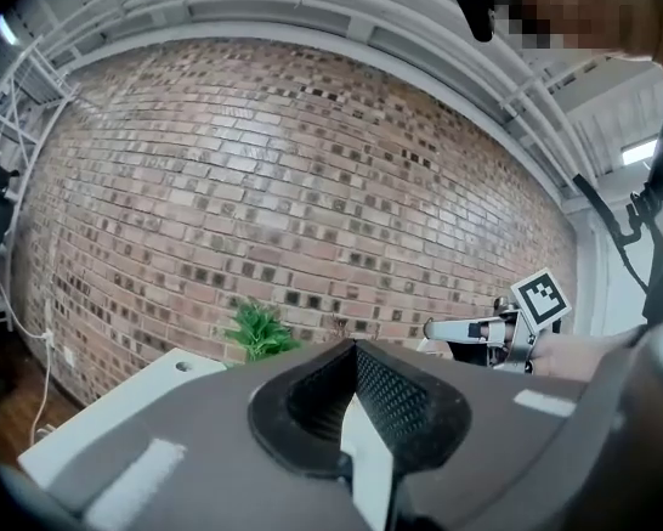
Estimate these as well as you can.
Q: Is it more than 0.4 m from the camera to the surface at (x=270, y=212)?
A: Yes.
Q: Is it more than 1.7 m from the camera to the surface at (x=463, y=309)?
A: No.
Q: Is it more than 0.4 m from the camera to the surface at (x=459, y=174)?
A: Yes.
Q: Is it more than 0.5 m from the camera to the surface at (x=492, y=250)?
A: Yes.
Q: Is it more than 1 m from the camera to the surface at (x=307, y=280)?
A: No.
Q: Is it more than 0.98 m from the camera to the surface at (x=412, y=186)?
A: No.
